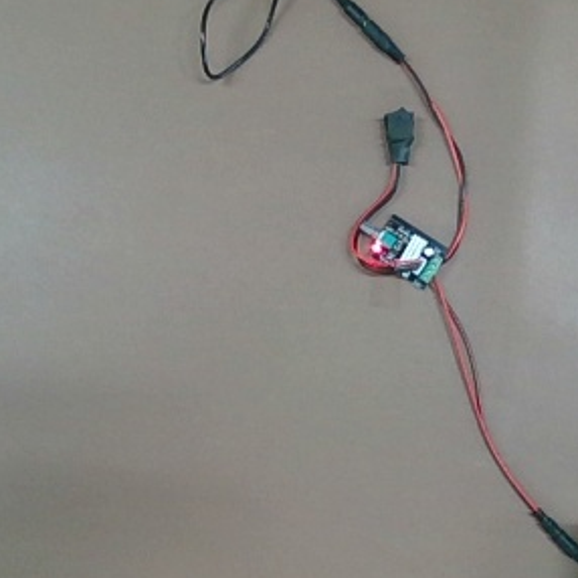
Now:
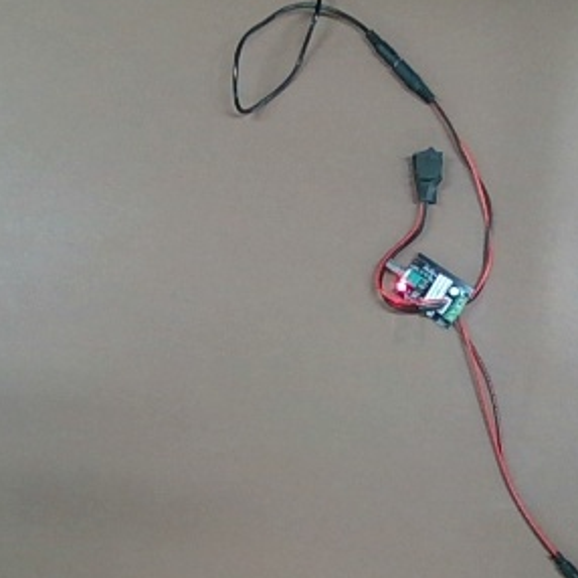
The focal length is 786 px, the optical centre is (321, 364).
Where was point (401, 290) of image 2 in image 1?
[376, 252]
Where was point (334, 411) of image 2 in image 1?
[313, 375]
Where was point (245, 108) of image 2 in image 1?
[215, 73]
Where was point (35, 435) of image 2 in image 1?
[17, 407]
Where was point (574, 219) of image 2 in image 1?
[548, 176]
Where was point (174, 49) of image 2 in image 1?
[142, 16]
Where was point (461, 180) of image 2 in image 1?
[434, 140]
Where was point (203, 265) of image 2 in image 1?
[178, 233]
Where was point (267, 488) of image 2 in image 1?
[249, 453]
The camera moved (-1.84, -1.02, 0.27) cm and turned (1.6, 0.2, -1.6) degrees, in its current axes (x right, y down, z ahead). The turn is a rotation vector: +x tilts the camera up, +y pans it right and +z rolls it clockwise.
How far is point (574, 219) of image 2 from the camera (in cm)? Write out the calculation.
Same point in image 1: (548, 176)
Lens distortion: small
With the camera's turn undone = (548, 176) rotated by (-1.6, -0.2, 1.6) degrees = (548, 206)
Parallax in x = 548 - 574 = -26 px
Pixels from centre = 548 - 321 = 227 px
Depth = (focal length * move right - pixels from centre * move ahead) / parallax = (786 * (-1.84) - 227 * 0.27) / (-26) = (-1446.24 - 61.29) / (-26) = -1507.53 / (-26) = 58.0 cm
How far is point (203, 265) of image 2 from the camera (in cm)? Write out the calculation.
Same point in image 1: (178, 233)
Lens distortion: small
With the camera's turn undone = (178, 233) rotated by (-1.6, -0.2, 1.6) degrees = (179, 251)
Parallax in x = 179 - 203 = -24 px
Pixels from centre = 179 - 321 = -142 px
Depth = (focal length * move right - pixels from centre * move ahead) / parallax = (786 * (-1.84) - (-142) * 0.27) / (-24) = (-1446.24 - (-38.34)) / (-24) = -1407.9 / (-24) = 58.7 cm
